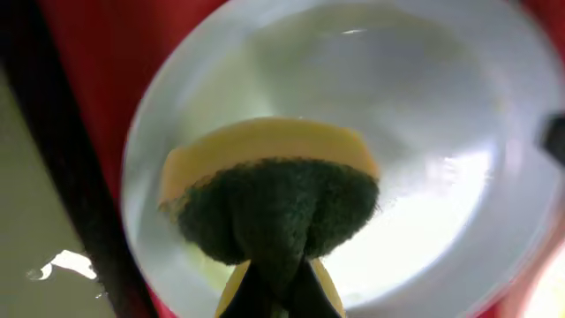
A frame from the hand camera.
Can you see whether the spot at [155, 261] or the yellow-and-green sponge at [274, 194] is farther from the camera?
the spot at [155, 261]
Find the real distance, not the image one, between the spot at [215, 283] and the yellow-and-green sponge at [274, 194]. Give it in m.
0.091 m
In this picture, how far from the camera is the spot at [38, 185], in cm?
12.0 cm
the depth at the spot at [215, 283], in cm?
14.5 cm
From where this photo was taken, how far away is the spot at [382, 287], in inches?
6.3 in
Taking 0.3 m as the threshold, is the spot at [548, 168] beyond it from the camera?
nope
